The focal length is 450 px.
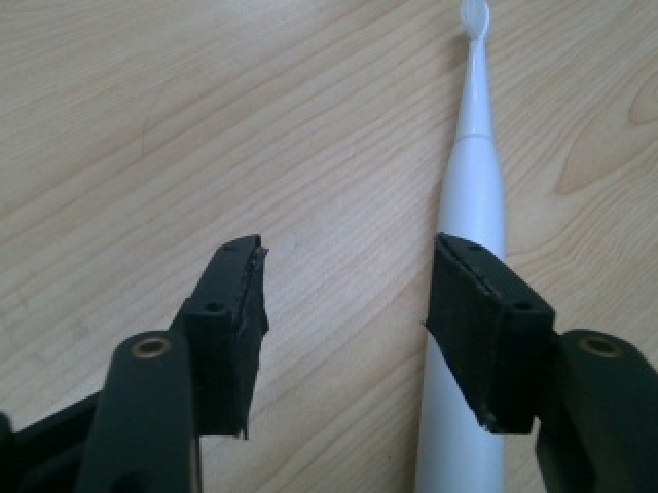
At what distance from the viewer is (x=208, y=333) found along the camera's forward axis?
0.238 ft

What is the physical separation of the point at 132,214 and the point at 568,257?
6.89 inches

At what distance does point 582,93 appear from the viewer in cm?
21.5

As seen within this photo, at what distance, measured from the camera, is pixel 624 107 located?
213 mm

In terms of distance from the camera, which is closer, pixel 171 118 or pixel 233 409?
pixel 233 409

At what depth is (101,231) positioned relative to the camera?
0.171 metres

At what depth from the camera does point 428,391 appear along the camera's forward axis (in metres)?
0.148

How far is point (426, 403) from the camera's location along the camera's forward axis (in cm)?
14.8

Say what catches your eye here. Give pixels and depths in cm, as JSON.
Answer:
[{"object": "toothbrush", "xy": [471, 206], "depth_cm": 17.0}]

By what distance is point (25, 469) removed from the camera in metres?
0.059

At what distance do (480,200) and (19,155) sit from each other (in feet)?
0.620

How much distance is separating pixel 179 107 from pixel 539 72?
0.556ft

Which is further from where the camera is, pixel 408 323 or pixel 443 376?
pixel 408 323

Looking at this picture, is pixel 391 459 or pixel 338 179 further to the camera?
pixel 338 179

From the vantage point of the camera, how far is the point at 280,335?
0.533 ft

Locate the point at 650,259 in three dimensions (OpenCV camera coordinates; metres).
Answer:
(0.128, 0.005, 0.185)

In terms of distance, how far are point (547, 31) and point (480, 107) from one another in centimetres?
7.4

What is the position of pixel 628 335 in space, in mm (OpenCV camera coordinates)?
(111, 33, 173)
